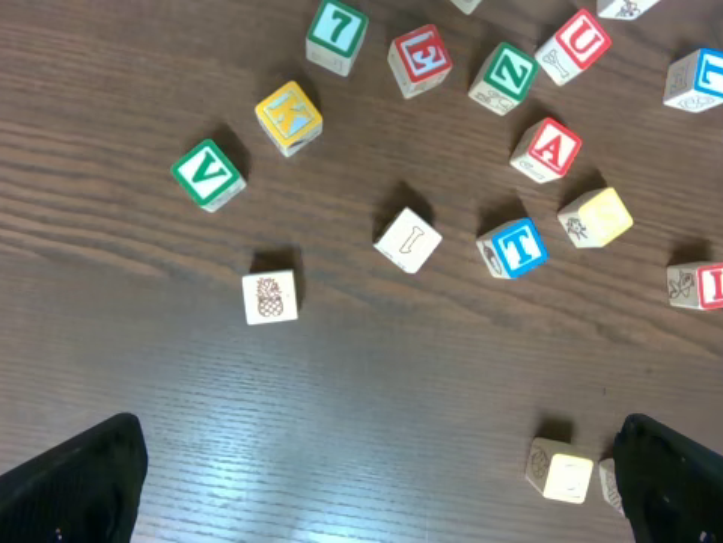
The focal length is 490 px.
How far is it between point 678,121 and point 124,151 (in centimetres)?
39.0

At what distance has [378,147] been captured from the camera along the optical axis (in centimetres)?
33.1

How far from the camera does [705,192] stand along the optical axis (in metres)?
0.357

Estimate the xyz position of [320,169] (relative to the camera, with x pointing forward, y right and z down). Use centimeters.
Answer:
(32.8, -2.7, -6.8)

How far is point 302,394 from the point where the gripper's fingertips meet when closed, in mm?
243

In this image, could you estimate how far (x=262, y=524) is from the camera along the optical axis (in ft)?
1.080

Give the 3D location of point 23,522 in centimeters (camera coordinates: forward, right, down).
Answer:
(6.8, -4.7, 3.5)

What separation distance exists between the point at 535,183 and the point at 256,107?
0.195 metres

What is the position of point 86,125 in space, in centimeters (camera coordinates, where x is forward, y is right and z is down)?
(31.3, -17.4, -9.2)

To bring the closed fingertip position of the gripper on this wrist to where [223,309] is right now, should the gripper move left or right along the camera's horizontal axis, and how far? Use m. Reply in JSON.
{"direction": "left", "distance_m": 0.092}

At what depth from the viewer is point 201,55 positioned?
1.045 ft

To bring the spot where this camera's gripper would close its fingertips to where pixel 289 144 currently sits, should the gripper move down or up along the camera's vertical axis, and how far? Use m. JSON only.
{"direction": "up", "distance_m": 0.110}

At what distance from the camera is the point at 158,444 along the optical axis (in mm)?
321

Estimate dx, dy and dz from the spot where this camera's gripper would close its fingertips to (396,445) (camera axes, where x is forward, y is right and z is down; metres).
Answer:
(0.242, 0.023, 0.086)

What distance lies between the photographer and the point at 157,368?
12.60 inches

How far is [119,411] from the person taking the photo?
318mm

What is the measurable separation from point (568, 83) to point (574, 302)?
0.157 m

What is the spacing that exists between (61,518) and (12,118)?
0.318 meters

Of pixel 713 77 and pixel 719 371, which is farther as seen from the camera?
pixel 719 371

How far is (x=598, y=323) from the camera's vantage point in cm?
35.0

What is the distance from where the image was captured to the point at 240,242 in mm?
323

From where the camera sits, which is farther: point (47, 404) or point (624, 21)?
point (624, 21)

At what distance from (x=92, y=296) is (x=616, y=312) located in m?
0.360

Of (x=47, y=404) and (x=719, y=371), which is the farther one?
(x=719, y=371)

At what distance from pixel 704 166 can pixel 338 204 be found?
276 mm
